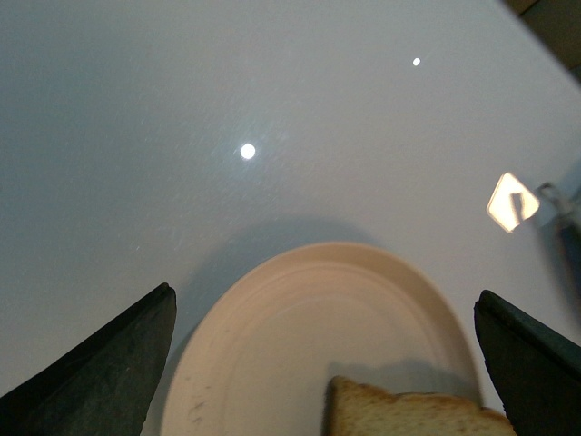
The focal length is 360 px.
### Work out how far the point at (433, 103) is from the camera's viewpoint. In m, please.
0.363 meters

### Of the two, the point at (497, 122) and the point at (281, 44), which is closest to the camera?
the point at (281, 44)

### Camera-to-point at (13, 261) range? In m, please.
0.203 meters

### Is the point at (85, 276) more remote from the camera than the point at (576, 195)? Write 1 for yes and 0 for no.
0

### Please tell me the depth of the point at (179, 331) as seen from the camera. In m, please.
0.223 meters

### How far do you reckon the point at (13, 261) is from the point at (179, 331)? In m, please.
0.101 meters

